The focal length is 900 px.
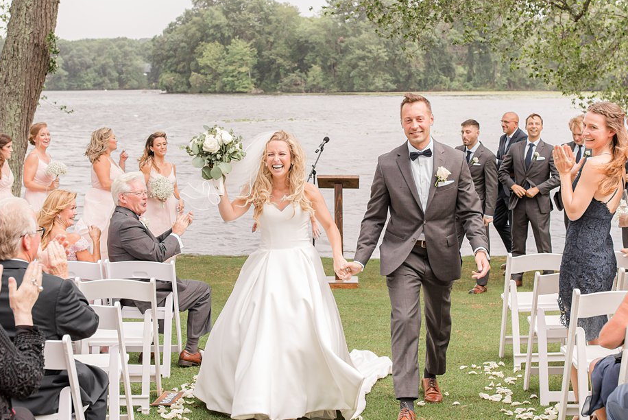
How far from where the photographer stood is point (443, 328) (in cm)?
593

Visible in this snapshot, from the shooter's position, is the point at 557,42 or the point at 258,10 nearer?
the point at 557,42

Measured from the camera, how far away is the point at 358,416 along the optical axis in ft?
18.8

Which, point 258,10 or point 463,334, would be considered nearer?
point 463,334

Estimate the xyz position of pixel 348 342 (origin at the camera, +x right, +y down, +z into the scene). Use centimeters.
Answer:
(30, 113, 778)

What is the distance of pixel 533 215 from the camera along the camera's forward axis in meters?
10.4

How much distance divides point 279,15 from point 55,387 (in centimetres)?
2595

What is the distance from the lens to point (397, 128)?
3885 centimetres

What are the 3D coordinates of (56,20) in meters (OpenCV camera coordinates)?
(-3.15, -2.32, 10.89)

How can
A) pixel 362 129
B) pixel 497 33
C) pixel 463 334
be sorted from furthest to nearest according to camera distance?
pixel 362 129 > pixel 497 33 > pixel 463 334

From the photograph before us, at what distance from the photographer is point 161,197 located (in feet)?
27.8

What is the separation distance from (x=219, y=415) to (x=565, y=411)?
212cm

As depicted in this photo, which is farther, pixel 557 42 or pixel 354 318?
pixel 557 42

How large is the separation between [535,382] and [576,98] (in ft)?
28.3

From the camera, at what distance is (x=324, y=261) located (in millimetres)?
13261

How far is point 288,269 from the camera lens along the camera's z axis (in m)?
5.63

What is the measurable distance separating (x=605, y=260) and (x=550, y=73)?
869 cm

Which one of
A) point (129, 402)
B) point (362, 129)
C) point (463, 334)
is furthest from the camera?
point (362, 129)

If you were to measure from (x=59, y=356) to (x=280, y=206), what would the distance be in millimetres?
2055

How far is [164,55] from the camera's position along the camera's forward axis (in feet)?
98.4

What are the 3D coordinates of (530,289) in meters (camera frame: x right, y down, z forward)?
(2.49, 0.92, 10.39)

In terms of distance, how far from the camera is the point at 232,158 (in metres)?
6.33

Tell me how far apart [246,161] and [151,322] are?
1.26 meters
